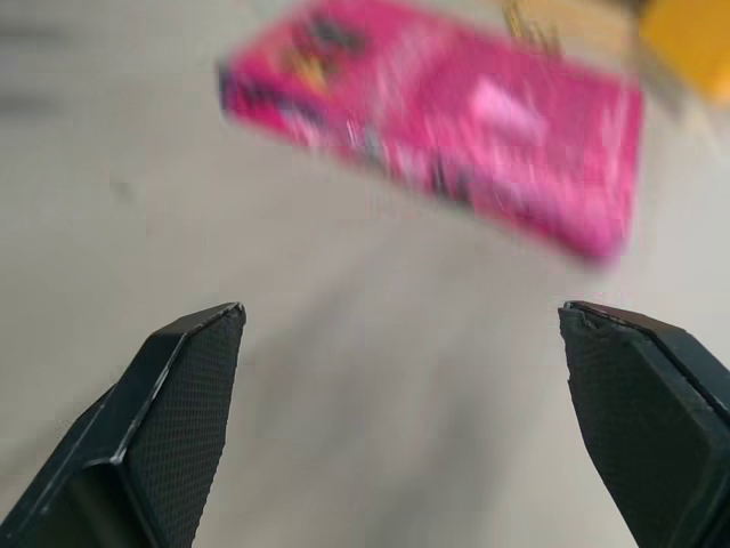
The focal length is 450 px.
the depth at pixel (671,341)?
About 7.1 cm.
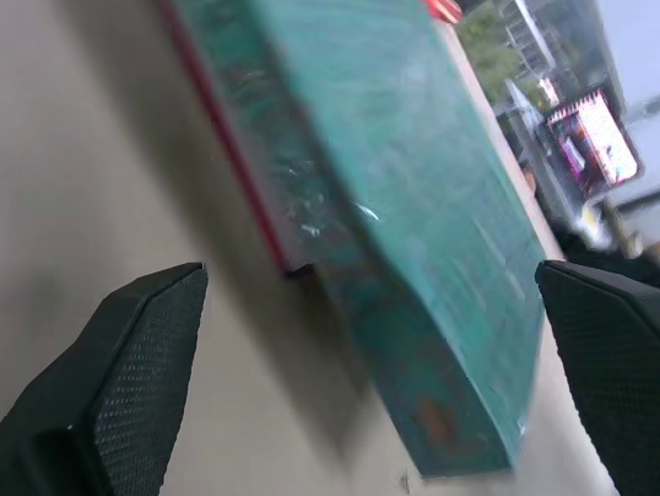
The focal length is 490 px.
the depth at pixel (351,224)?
About 13.7 cm.
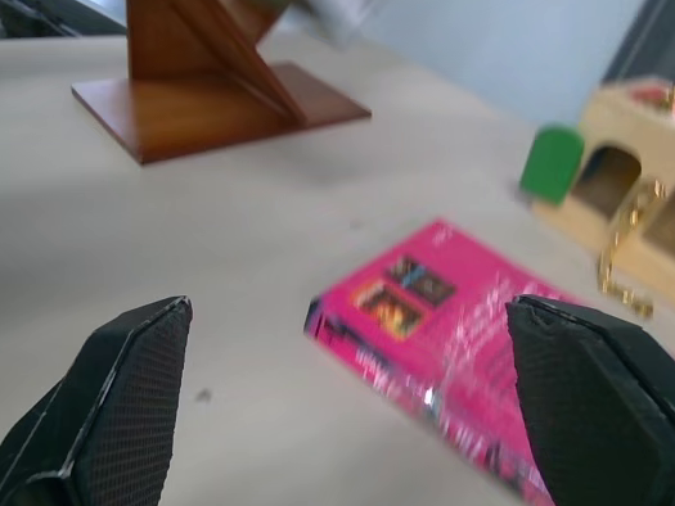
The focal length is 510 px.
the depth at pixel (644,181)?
About 39.3 cm.
